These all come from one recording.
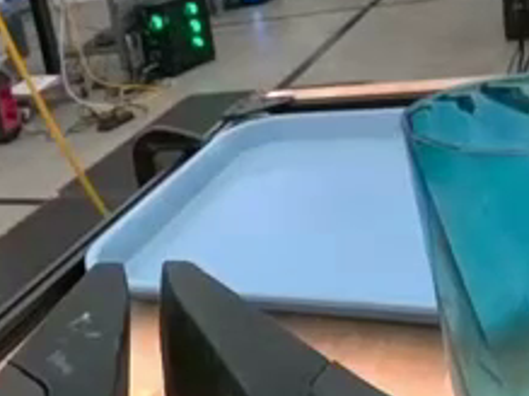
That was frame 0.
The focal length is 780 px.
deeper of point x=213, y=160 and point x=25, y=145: Point x=25, y=145.
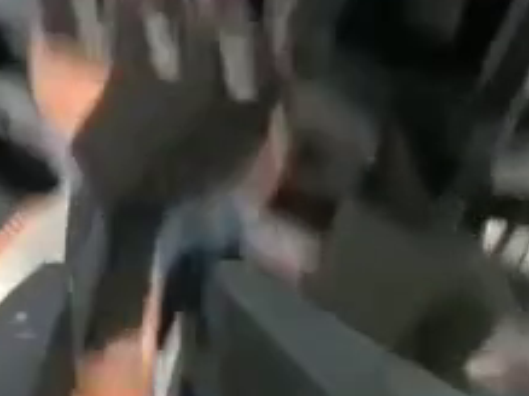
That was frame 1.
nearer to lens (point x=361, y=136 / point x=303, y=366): Point x=303, y=366.
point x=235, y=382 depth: 0.1 metres.
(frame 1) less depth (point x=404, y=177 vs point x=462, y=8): Point x=462, y=8.
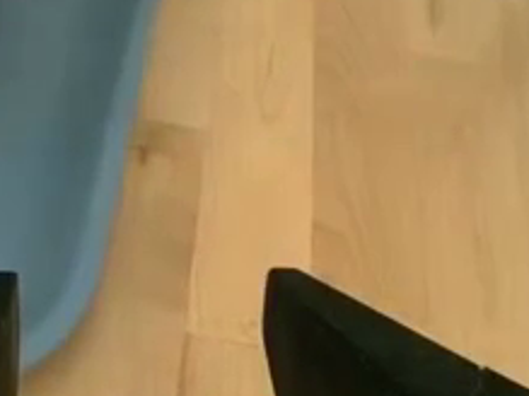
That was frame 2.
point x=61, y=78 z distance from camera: 0.3 metres.
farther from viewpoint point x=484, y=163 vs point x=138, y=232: Point x=484, y=163.
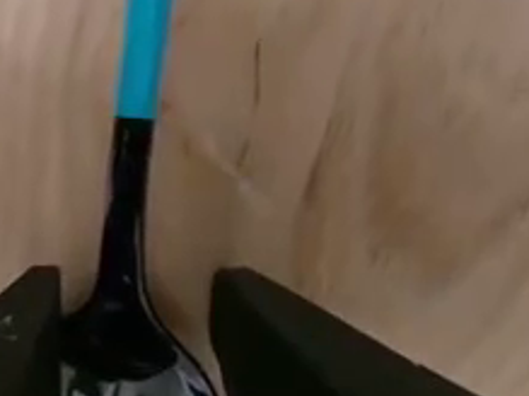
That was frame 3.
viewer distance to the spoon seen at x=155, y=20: 0.1 metres.
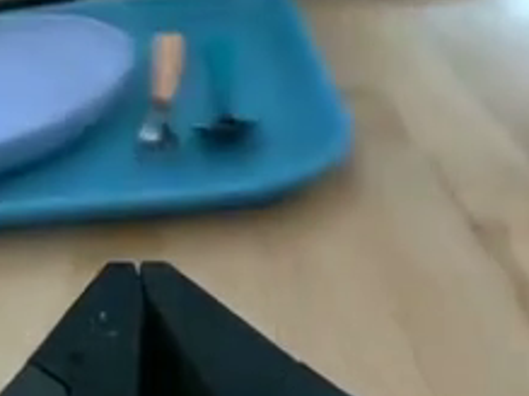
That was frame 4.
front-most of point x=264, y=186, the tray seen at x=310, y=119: Point x=264, y=186.
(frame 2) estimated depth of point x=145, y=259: 0.3 metres.
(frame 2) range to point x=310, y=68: 0.4 metres.
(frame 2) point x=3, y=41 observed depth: 0.3 metres.
